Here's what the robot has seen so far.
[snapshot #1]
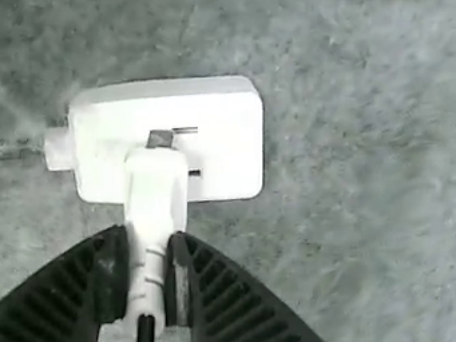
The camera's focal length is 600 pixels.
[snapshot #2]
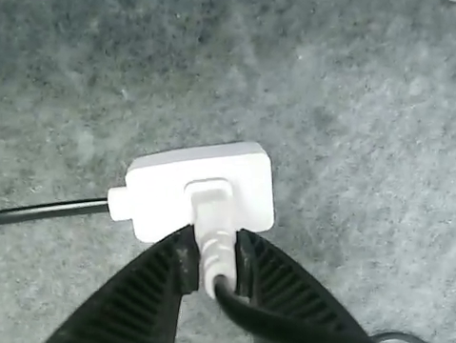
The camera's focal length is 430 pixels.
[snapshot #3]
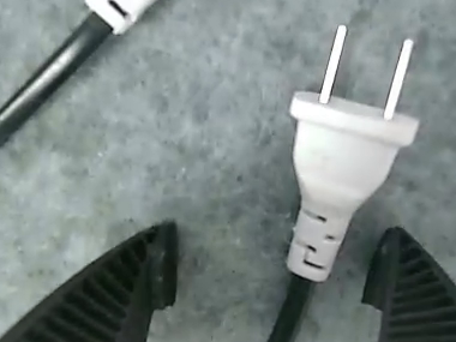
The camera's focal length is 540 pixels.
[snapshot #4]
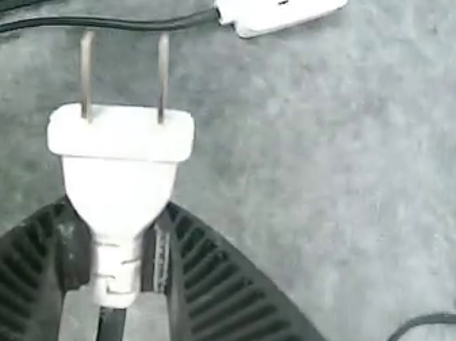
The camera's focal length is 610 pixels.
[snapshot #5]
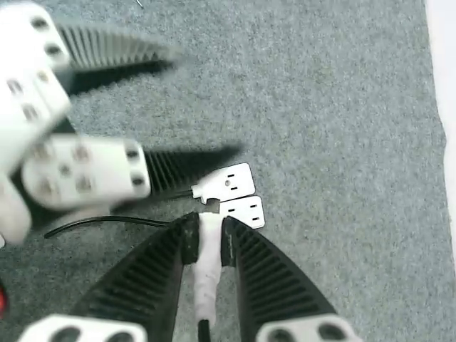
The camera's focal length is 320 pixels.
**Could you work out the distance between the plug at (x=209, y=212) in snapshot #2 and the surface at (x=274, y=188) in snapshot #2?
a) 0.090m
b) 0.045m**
b) 0.045m

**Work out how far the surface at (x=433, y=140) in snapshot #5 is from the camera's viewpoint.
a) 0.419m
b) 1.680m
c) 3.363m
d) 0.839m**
a) 0.419m

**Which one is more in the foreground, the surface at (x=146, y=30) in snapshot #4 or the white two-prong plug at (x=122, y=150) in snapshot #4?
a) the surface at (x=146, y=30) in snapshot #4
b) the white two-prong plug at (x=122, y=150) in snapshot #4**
b) the white two-prong plug at (x=122, y=150) in snapshot #4

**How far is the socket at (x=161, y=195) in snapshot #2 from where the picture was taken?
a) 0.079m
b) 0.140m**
b) 0.140m

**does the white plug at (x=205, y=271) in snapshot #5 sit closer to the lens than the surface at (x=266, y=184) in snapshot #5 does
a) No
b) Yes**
b) Yes

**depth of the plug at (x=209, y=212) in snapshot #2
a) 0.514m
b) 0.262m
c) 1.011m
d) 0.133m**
d) 0.133m

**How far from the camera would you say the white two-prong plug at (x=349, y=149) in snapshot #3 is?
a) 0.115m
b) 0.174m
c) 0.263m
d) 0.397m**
a) 0.115m

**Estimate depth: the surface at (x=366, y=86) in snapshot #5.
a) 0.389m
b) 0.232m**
a) 0.389m

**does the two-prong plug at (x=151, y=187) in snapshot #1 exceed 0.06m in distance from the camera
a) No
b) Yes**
b) Yes

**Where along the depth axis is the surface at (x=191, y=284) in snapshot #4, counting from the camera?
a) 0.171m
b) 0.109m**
b) 0.109m

